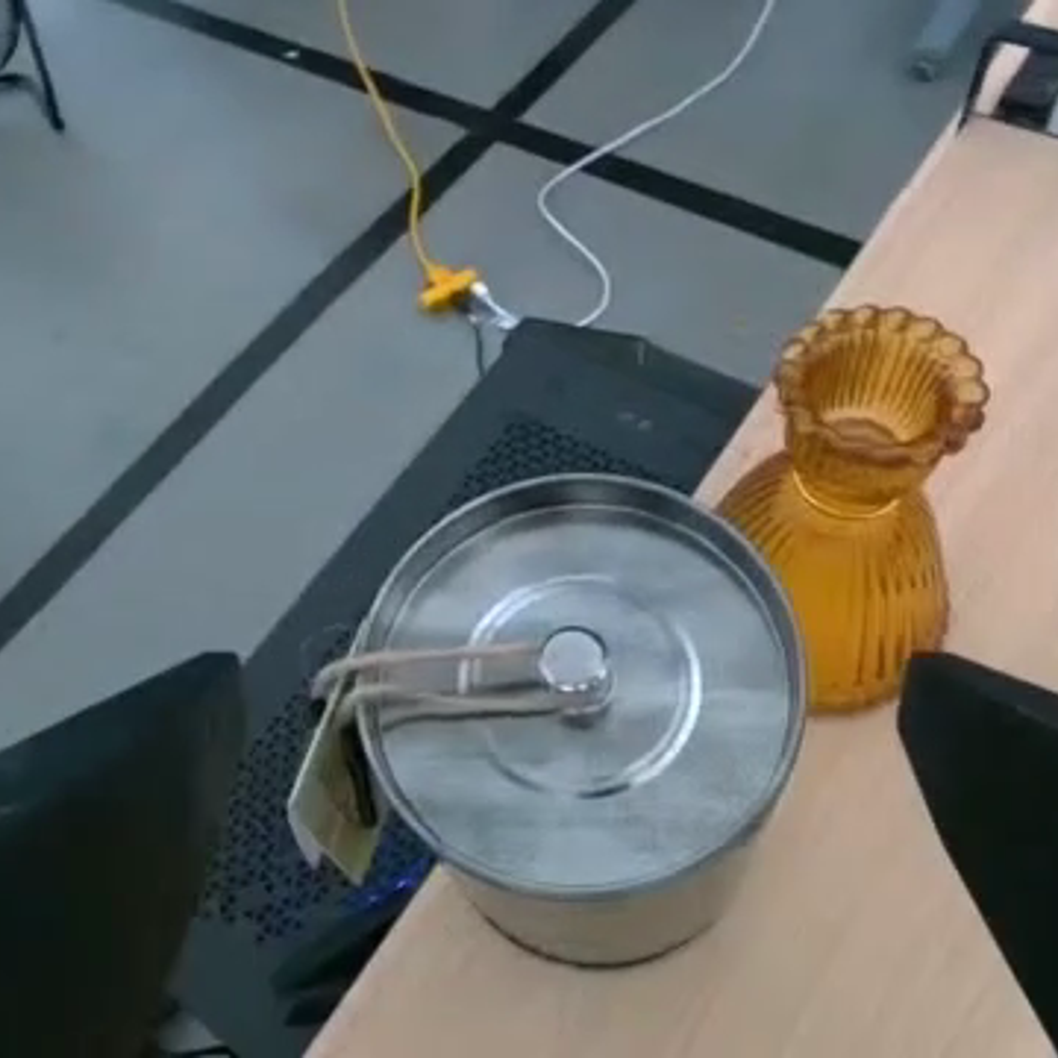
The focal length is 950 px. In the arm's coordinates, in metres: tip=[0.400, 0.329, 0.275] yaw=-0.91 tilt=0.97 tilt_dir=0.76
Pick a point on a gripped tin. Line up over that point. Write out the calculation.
Gripped tin: at (589, 809)
Where the gripper would land: (607, 839)
Error right in the picture ≈ -0.003 m
Error up in the picture ≈ 0.005 m
Picture right, in the arm's axes = (cos(yaw), sin(yaw)) = (cos(-0.91), sin(-0.91)) = (0.614, -0.790)
Picture up, in the arm's axes = (-sin(yaw), cos(yaw)) = (0.790, 0.614)
Move = error right * picture right + error up * picture up = -0.003 * (0.614, -0.790) + 0.005 * (0.790, 0.614) = (0.002, 0.005) m
Target = tip + move = (0.400, 0.329) + (0.002, 0.005) = (0.402, 0.334) m
Distance to move = sqrt(0.002^2 + 0.005^2) = 0.005 m
Lined up before the move (within 0.02 m)? 0.005 < 0.02, so yes
